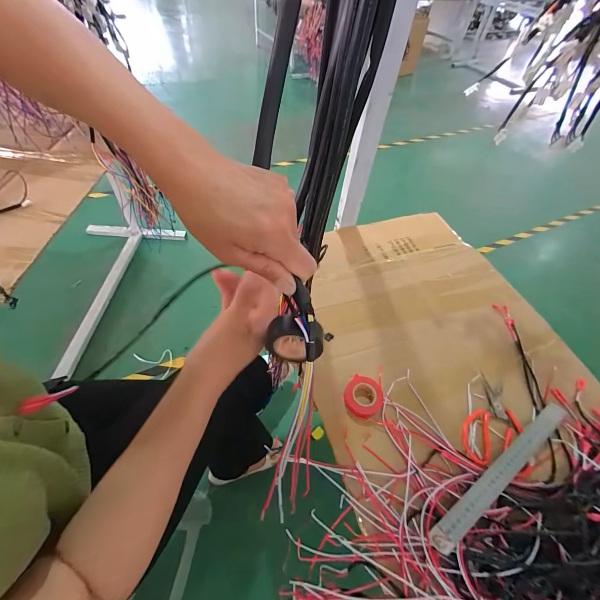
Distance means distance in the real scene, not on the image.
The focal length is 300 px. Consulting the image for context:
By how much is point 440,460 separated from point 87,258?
154.7 cm

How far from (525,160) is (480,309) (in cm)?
221.0

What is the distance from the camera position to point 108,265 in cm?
134.4

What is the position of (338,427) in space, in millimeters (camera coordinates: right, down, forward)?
(57, 191, 450)

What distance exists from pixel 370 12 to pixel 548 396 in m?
0.594

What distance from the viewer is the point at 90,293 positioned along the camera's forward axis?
48.48 inches

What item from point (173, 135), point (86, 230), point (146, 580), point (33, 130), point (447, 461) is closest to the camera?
point (173, 135)

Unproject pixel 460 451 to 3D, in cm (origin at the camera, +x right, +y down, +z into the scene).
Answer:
(23.6, 22.3, 44.2)

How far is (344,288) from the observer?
60.8 cm

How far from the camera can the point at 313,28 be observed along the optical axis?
2054mm

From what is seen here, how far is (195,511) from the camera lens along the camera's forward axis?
717 mm

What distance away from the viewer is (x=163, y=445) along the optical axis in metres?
0.290

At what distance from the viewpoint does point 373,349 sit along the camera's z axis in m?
0.537

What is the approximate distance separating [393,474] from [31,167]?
1.079m

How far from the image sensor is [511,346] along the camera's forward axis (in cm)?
54.8

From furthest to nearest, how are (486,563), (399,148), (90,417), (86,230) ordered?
(399,148) > (86,230) > (90,417) > (486,563)

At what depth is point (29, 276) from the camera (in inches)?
47.89

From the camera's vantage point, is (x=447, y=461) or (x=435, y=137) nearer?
(x=447, y=461)

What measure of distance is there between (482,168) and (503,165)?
14.2cm

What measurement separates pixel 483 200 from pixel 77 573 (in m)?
2.447

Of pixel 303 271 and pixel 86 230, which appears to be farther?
pixel 86 230

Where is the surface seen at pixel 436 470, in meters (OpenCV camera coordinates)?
(0.193, 0.241, 0.425)

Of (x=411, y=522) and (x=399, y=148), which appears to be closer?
(x=411, y=522)
